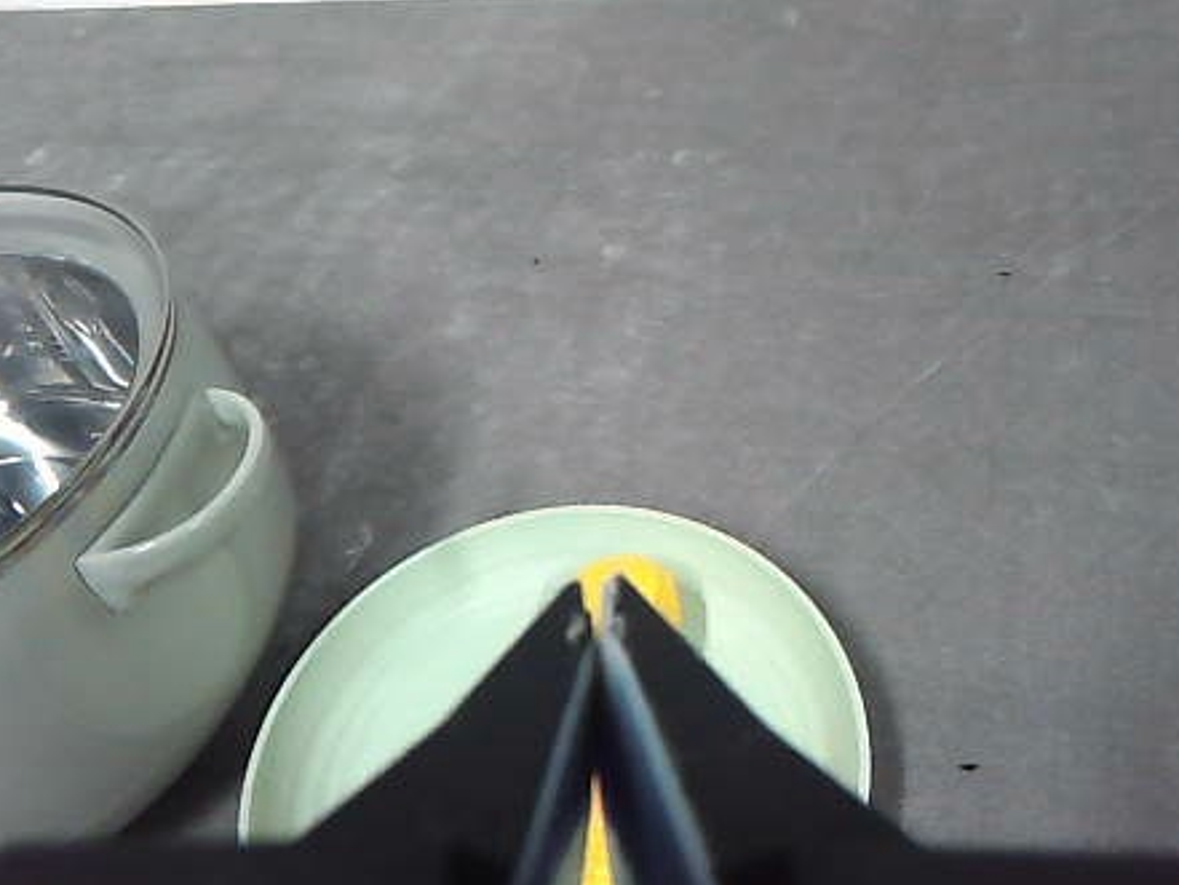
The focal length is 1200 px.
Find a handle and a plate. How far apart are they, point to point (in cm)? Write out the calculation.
Handle: at (116, 570), depth: about 34.3 cm
Plate: at (397, 661), depth: about 43.3 cm
Difference across the image: about 8.0 cm
Depth difference = 43.3 - 34.3 = 9.0 cm
Total distance = sqrt(difference across the image^2 + depth difference^2) = sqrt(8.0^2 + 9.0^2) = 12.0 cm
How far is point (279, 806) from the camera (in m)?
0.391
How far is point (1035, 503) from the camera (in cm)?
44.5
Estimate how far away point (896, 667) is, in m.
0.408
